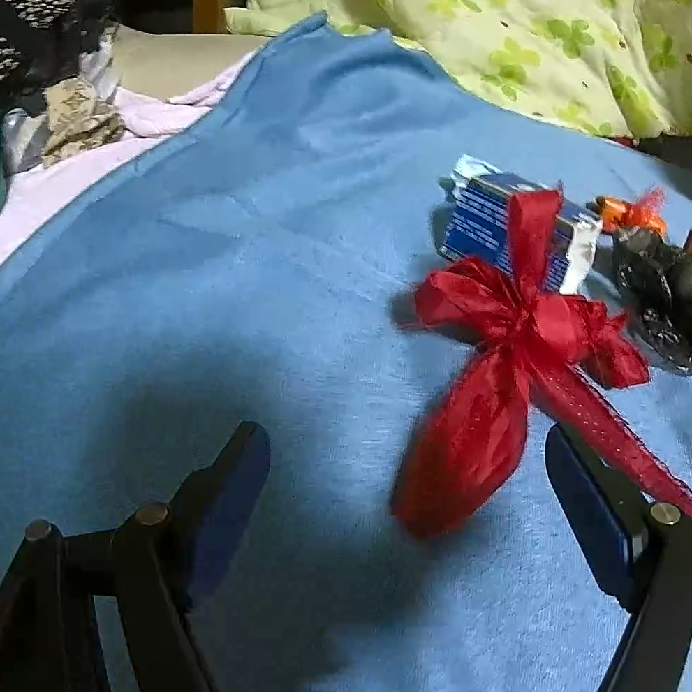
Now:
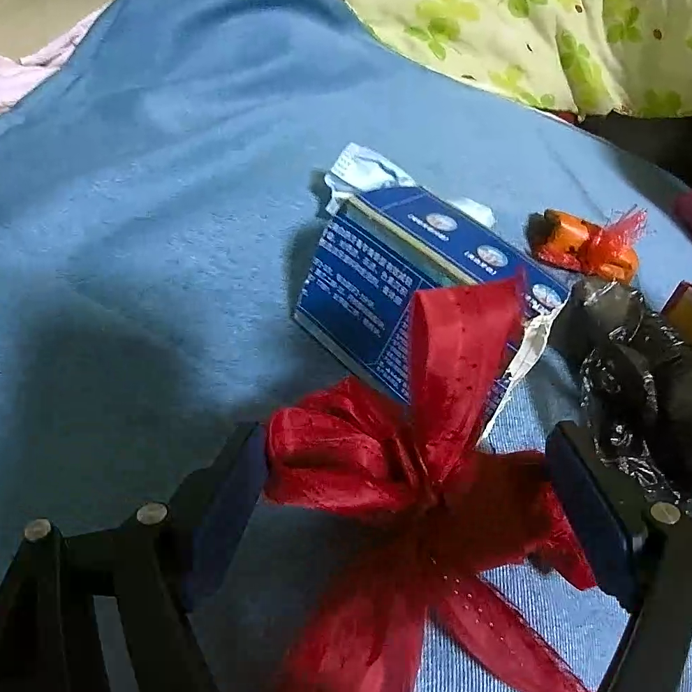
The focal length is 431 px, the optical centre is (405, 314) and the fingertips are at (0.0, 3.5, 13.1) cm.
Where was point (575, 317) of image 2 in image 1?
[615, 251]
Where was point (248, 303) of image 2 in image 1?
[409, 245]
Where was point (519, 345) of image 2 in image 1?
[572, 237]
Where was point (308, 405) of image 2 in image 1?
[449, 270]
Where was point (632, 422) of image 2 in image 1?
[658, 305]
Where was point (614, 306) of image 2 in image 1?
[640, 240]
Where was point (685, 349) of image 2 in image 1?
[687, 257]
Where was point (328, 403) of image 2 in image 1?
[462, 265]
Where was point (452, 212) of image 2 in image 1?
[531, 184]
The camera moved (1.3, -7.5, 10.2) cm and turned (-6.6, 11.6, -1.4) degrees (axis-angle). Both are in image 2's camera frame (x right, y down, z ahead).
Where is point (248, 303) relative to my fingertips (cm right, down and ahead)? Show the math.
Same point in image 1: (409, 245)
Lens distortion: small
Without the rotation = (409, 245) rotated by (6.6, -11.6, 1.4) degrees = (322, 190)
Parallax in y = 190 - 303 = -113 px
Pixels from centre = 190 - 314 = -124 px
Depth = (focal length × move down - pixels from centre × move ahead) / parallax = (431 × (-7.5) - (-124) × 10.2) / (-113) = (-3232.5 - (-1264.8)) / (-113) = -1967.7 / (-113) = 17.4 cm
Right of the camera ≈ -6.6 cm
Down from the camera ≈ -0.5 cm
Offset = (right, down, depth) - fingertips = (-6.6, -0.5, 17.4) - (0.0, 3.5, 13.1) = (-6.6, -4.0, 4.3) cm
Between the fingers? no
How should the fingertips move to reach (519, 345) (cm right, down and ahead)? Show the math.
Same point in image 1: (572, 237)
Lens distortion: small
Without the rotation = (572, 237) rotated by (6.6, -11.6, 1.4) degrees = (483, 193)
Parallax in y = 193 - 345 = -152 px
Pixels from centre = 193 - 314 = -121 px
Depth = (focal length × move down - pixels from centre × move ahead) / parallax = (431 × (-7.5) - (-121) × 10.2) / (-152) = (-3232.5 - (-1234.2)) / (-152) = -1998.3 / (-152) = 13.1 cm
Right of the camera = (x - centre x) × depth / focal length = (519 - 405) × 13.1 / 431 = 3.5 cm
Down from the camera = (y - centre y) × depth / focal length = (345 - 314) × 13.1 / 431 = 0.9 cm
Offset = (right, down, depth) - fingertips = (3.5, 0.9, 13.1) - (0.0, 3.5, 13.1) = (3.5, -2.6, 0.0) cm
Between the fingers? no
